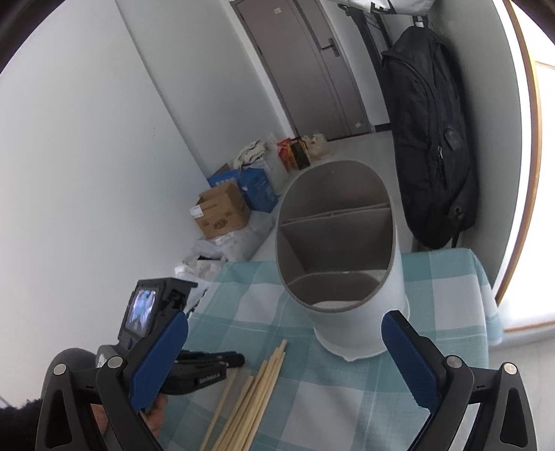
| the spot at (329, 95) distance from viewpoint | 2.09 metres |
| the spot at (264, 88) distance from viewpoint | 2.20 metres |
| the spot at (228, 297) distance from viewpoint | 0.38 metres |
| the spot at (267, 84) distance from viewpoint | 2.19 metres |
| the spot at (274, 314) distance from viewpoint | 0.31 metres |
